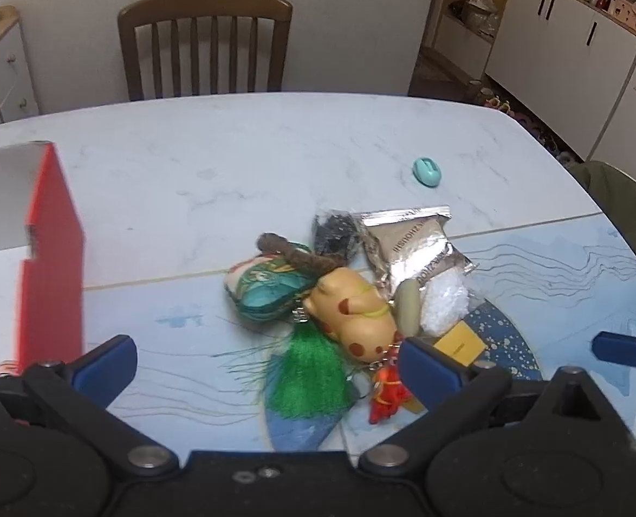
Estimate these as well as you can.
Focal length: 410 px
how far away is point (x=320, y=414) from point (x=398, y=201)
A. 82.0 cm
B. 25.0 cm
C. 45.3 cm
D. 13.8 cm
B
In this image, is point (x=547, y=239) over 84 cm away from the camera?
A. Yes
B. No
B
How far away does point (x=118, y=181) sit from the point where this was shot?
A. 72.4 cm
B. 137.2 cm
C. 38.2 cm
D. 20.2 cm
C
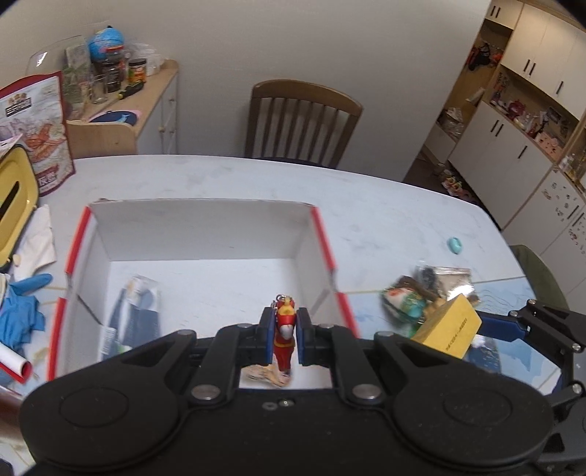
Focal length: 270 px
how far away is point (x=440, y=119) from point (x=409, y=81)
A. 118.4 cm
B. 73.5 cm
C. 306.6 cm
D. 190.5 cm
D
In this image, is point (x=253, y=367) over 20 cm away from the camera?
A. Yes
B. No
A
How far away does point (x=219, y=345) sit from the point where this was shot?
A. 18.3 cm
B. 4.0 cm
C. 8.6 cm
C
